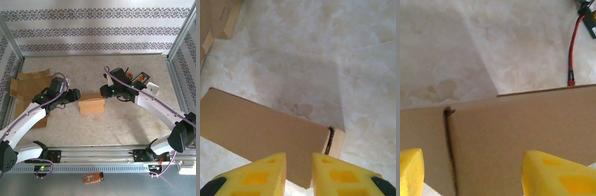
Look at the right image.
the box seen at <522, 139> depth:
136mm
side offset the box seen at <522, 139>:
right: 29mm
